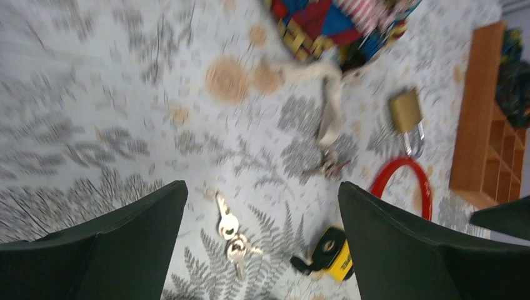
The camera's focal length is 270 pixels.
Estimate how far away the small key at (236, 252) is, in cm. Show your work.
True span ≈ 3.0 cm
Edges: (236, 239), (236, 272)
Span in the image = 272 - 239 = 33 px
Depth = focal length × true span / span in the image = 270 × 3.0 / 33 = 24.5 cm
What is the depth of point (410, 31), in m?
0.40
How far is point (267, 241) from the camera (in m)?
0.25
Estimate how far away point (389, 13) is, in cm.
29.1
